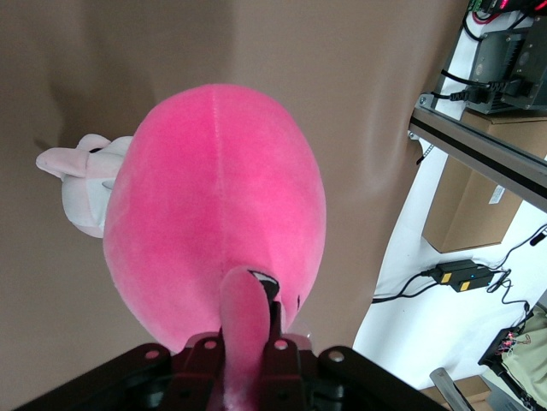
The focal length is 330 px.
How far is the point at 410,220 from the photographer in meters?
0.709

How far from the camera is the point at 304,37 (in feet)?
1.494

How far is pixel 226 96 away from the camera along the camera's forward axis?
0.618 ft

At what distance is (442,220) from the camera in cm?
68.7

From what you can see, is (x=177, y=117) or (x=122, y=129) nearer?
(x=177, y=117)

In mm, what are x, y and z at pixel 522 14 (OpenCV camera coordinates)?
(390, -307, 522)

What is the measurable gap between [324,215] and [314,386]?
107 mm

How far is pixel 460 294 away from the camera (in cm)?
92.2

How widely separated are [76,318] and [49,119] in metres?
0.370

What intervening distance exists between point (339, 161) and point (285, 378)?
0.512 meters

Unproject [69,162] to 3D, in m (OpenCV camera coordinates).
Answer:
(-0.208, -0.047, 0.331)

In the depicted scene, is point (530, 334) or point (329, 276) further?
point (530, 334)

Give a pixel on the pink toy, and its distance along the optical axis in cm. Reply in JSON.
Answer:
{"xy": [214, 223], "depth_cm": 16.2}

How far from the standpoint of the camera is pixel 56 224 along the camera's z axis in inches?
19.93

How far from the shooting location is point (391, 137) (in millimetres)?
577

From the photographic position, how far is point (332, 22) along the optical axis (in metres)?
0.455

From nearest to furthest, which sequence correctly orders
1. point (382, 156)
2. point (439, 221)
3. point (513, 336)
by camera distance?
point (382, 156)
point (439, 221)
point (513, 336)

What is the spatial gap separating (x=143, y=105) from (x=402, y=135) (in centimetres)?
42.4
